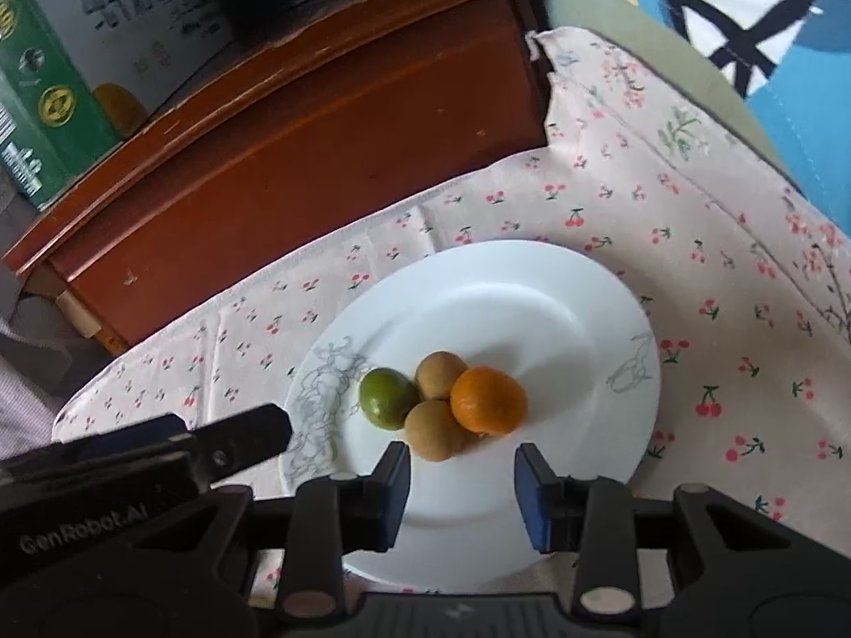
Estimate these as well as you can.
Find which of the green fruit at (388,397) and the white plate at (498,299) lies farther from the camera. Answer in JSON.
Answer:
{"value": "white plate"}
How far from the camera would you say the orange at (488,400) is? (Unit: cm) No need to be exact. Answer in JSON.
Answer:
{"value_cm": 22}
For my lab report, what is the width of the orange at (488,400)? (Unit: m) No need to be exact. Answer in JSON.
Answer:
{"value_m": 0.03}
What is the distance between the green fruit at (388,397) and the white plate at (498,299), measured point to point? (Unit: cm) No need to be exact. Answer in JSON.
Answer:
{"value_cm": 9}
